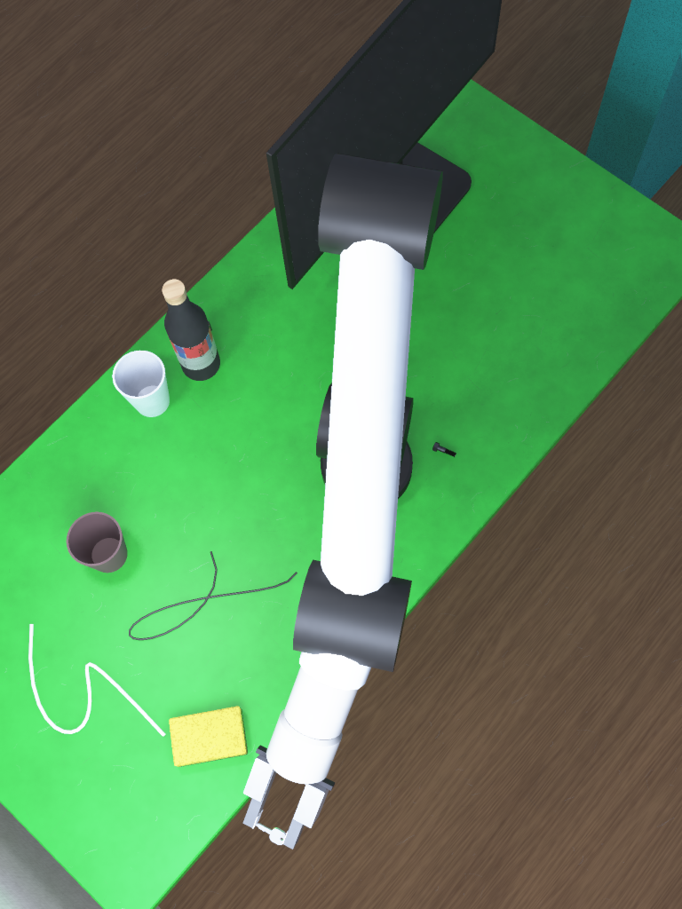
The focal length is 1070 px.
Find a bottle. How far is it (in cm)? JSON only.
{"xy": [189, 334], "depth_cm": 149.1}
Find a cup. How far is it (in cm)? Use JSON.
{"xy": [97, 542], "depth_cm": 154.2}
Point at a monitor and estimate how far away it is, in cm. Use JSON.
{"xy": [381, 113], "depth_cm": 145.7}
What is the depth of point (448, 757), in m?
2.12
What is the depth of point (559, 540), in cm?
225.9
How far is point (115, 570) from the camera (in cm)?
152.7
